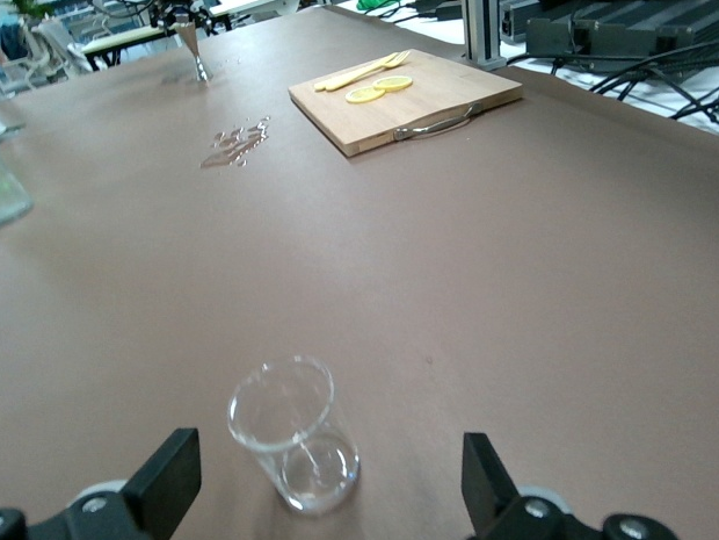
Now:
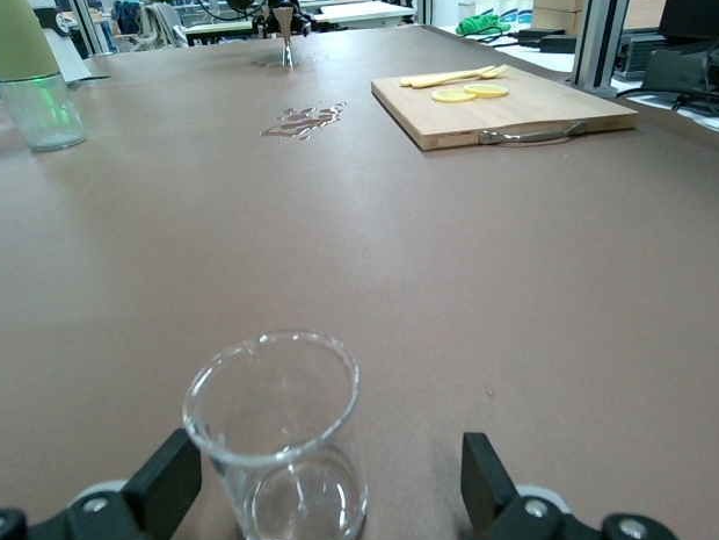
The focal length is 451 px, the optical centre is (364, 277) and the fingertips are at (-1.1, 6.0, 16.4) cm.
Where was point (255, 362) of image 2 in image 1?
[263, 383]
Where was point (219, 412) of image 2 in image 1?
[243, 421]
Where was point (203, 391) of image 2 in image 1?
[236, 412]
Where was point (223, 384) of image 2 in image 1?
[246, 404]
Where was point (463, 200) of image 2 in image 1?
[389, 201]
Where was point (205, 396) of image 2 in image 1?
[238, 414]
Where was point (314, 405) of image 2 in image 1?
[308, 400]
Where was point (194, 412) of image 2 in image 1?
[235, 426]
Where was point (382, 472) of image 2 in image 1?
[364, 434]
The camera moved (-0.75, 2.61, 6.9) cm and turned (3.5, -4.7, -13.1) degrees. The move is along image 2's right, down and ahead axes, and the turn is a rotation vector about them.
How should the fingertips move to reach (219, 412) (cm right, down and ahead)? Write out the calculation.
Match in image 1: (243, 421)
Lens distortion: small
Corrected for the turn = (243, 421) rotated by (-3.5, 4.7, 13.1) degrees = (247, 421)
Parallax in x = 247 − 219 = 28 px
Pixels from centre = 247 − 364 = -117 px
Depth = (focal length × move right − pixels from centre × move ahead) ÷ parallax = (451 × (-0.75) − (-117) × 6.9) ÷ 28 = (-338.25 − (-807.3)) ÷ 28 = 469.05 ÷ 28 = 16.8 cm
Right of the camera = (x − centre x) × depth ÷ focal length = (219 − 364) × 16.8 ÷ 451 = -5.4 cm
Down from the camera = (y − centre y) × depth ÷ focal length = (412 − 277) × 16.8 ÷ 451 = 5.0 cm
Offset = (right, down, depth) − fingertips = (-5.4, 5.0, 16.8) − (-1.1, 6.0, 16.4) = (-4.3, -1.0, 0.4) cm
Between the fingers? maybe
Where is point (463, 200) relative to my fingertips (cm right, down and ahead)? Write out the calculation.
Match in image 1: (389, 201)
Lens distortion: small
Corrected for the turn = (389, 201) rotated by (-3.5, 4.7, 13.1) degrees = (439, 240)
Parallax in y = 240 − 200 = 40 px
Pixels from centre = 240 − 277 = -37 px
Depth = (focal length × move down − pixels from centre × move ahead) ÷ parallax = (451 × 2.61 − (-37) × 6.9) ÷ 40 = (1177.11 − (-255.3)) ÷ 40 = 1432.41 ÷ 40 = 35.8 cm
Right of the camera = (x − centre x) × depth ÷ focal length = (463 − 364) × 35.8 ÷ 451 = 7.9 cm
Down from the camera = (y − centre y) × depth ÷ focal length = (200 − 277) × 35.8 ÷ 451 = -6.1 cm
Offset = (right, down, depth) − fingertips = (7.9, -6.1, 35.8) − (-1.1, 6.0, 16.4) = (9.0, -12.1, 19.4) cm
Between the fingers? no
